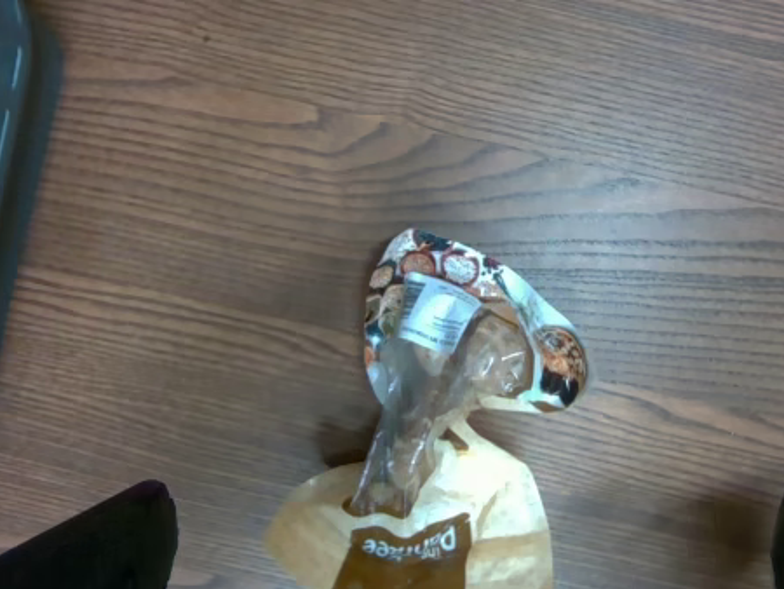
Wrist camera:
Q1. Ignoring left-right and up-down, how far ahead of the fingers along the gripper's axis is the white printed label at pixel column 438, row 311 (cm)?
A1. 19.1 cm or so.

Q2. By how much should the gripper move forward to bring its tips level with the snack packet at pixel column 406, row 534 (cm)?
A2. I'd say 13.9 cm.

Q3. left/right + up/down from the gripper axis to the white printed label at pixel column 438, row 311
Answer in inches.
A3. The gripper should go 0.6 in left and 2.1 in down.

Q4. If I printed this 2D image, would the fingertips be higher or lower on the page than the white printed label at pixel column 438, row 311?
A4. In the 2D image, the fingertips appear lower than the white printed label at pixel column 438, row 311.

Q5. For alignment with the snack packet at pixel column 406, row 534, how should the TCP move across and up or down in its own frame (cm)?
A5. To line the gripper up with the snack packet at pixel column 406, row 534 in its own frame, it should move 3.0 cm left and 15.5 cm down.

